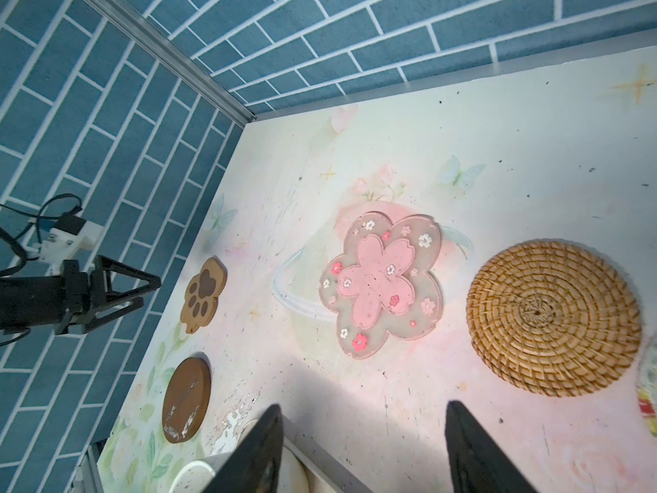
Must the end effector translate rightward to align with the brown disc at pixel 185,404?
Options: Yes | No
No
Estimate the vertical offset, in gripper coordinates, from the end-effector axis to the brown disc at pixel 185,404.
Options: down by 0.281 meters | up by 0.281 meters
down by 0.281 meters
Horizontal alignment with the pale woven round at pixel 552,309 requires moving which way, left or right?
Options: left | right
right
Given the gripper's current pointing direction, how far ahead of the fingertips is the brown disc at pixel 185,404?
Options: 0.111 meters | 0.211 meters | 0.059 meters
0.211 meters
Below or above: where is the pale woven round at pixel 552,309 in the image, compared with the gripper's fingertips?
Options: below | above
above
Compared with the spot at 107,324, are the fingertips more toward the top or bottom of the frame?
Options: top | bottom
bottom
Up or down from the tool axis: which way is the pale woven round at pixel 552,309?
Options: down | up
down
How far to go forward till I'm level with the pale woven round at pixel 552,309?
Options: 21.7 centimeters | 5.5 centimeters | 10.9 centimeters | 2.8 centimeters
10.9 centimeters
